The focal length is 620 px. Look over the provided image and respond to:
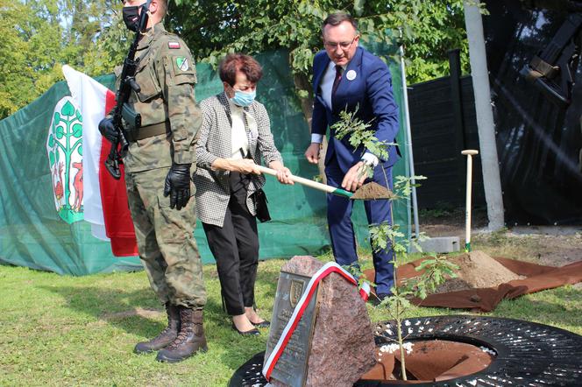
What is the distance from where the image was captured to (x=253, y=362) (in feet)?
9.39

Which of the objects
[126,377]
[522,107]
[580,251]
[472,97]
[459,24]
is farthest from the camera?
[459,24]

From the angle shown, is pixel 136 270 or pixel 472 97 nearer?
pixel 136 270

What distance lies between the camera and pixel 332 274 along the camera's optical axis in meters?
2.34

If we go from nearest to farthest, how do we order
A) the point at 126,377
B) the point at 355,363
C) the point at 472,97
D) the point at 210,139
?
the point at 355,363 < the point at 126,377 < the point at 210,139 < the point at 472,97

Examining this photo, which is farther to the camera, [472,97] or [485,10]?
[472,97]

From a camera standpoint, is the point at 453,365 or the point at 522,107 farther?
the point at 522,107

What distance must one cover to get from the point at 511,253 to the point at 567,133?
1609 millimetres

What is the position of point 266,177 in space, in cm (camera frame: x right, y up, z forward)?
(-26, 17, 660)

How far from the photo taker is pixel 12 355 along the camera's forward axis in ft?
13.1

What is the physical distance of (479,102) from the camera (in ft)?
24.7

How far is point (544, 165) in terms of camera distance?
22.9ft

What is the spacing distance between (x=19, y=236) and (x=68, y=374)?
581cm

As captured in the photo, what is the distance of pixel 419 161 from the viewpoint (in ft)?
33.3

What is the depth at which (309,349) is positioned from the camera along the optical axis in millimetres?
2266

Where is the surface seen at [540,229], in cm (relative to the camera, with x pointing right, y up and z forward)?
(283, -41, 702)

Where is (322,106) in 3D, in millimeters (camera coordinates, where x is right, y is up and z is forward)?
(221, 619, 4383)

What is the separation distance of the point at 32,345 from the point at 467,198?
12.0 ft

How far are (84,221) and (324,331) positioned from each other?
214 inches

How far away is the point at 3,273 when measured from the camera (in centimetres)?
836

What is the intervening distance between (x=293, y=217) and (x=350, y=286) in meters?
4.34

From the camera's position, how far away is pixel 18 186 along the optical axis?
333 inches

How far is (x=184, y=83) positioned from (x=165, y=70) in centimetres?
13
